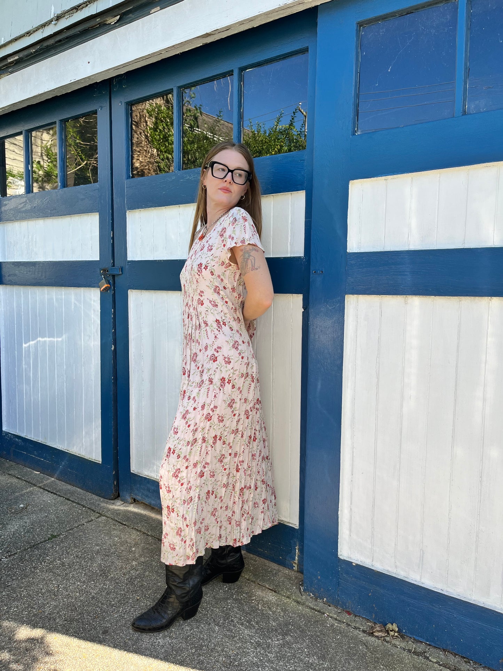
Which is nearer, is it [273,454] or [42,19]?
[273,454]

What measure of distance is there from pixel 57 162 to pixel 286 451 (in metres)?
2.39

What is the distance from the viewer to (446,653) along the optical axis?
181cm

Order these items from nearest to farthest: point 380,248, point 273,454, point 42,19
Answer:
1. point 380,248
2. point 273,454
3. point 42,19

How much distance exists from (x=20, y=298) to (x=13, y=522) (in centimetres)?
156

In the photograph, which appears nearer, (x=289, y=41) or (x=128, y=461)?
(x=289, y=41)

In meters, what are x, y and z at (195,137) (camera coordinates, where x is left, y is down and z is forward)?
(0.29, -1.02, 2.57)

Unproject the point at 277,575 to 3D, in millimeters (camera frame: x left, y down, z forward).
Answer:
(-123, 1114, 2311)

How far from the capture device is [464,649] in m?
1.78

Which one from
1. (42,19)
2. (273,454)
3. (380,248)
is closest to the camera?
(380,248)

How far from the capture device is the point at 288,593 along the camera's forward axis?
7.13ft

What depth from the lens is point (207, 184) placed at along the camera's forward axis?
2098 millimetres

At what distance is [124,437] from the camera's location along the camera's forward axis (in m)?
3.04

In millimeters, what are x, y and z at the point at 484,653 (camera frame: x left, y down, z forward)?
(-816, 1111, 1738)

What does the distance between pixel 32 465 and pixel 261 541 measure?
2043 mm

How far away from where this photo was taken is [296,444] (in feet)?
7.43

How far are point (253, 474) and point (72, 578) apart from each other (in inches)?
39.3

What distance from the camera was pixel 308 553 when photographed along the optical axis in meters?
2.15

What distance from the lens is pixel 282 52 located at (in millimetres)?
2156

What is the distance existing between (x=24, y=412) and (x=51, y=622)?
196cm

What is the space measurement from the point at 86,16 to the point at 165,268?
1.41m

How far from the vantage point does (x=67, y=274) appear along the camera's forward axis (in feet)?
10.6
